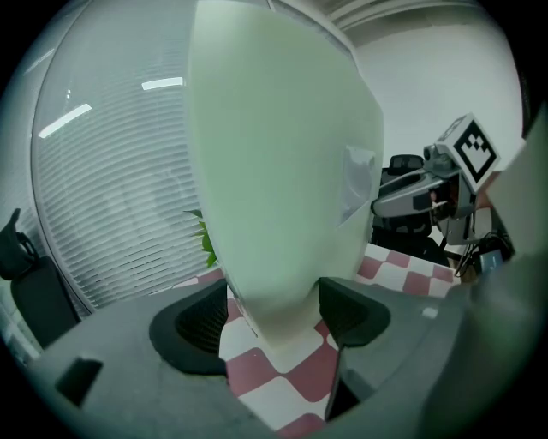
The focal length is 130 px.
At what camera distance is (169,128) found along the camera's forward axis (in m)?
0.271

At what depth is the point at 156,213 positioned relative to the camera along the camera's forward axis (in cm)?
30.3

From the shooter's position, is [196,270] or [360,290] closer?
[360,290]

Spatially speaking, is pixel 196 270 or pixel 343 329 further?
pixel 196 270

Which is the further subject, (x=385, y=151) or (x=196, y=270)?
(x=385, y=151)

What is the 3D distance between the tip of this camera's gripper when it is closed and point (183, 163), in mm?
413

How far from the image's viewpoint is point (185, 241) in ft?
1.205

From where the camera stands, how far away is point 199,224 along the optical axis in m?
0.387

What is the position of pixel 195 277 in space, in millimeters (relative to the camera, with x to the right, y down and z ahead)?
(-257, 193, 361)

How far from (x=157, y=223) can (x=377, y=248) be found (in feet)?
2.237

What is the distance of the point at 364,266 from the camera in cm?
29.6

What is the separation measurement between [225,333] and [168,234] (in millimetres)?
323

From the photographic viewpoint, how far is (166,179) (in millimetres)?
304

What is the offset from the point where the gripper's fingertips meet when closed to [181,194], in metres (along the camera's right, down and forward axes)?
(-0.288, -0.126, 0.229)

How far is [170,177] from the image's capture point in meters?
0.310

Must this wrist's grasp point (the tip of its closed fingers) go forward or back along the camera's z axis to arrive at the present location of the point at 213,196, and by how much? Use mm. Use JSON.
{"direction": "back", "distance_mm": 63}

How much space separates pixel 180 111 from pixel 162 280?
54.6 centimetres

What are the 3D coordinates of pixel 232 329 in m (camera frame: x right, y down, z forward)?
(-0.084, 0.222, 0.203)

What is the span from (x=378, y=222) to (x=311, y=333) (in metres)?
0.864

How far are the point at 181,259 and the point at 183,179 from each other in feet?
0.849

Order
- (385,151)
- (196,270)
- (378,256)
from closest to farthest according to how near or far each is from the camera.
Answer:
(378,256) < (196,270) < (385,151)

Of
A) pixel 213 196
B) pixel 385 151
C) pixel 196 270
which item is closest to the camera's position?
pixel 213 196

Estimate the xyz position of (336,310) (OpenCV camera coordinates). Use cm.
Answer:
(3.7, 5.6, 6.4)

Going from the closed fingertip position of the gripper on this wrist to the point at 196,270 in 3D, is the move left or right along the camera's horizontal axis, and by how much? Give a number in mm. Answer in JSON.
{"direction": "left", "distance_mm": 282}

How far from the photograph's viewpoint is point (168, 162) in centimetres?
29.6

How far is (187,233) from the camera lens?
0.369 m

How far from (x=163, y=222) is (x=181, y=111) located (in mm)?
343
